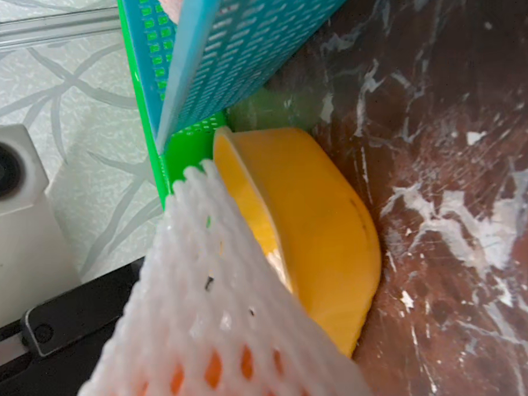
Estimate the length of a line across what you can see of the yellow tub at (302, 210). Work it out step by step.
Physical size: about 13.1 cm
Edges: (252, 131), (367, 312)
Size in pixels = sqrt((367 - 252)^2 + (312 - 131)^2) = 214 px
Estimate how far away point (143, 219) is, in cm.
83.2
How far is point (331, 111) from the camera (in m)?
0.253
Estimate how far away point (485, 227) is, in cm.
15.8
